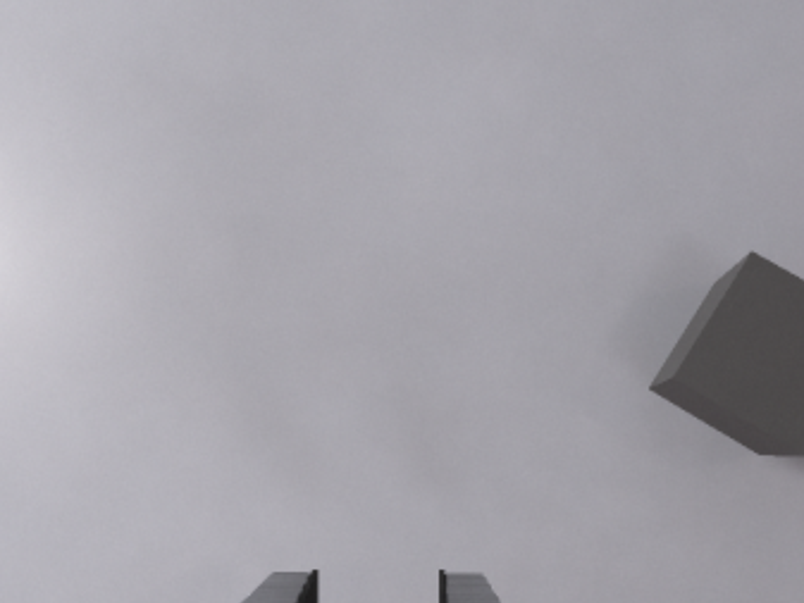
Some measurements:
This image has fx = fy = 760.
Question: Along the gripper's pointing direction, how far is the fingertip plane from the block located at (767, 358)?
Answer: about 0.013 meters

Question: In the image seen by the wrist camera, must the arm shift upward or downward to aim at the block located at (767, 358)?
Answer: up

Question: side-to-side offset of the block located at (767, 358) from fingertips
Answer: right by 0.075 meters

